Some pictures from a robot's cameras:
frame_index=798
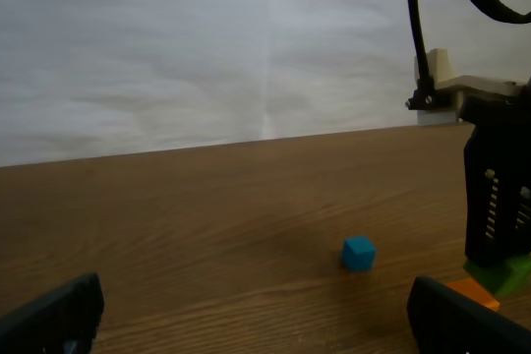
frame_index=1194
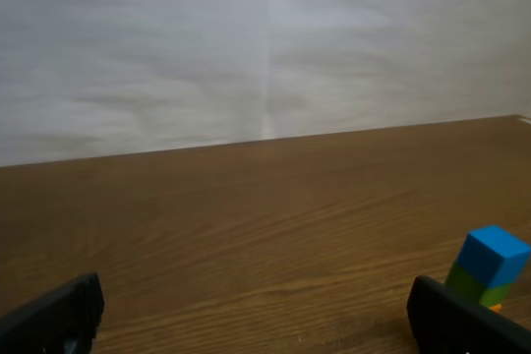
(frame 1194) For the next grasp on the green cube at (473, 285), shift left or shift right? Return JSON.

{"estimate": "right"}

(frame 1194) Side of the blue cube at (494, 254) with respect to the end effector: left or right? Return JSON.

{"estimate": "right"}

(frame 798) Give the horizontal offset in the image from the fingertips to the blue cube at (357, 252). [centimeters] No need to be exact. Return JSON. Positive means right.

{"right_cm": 10}

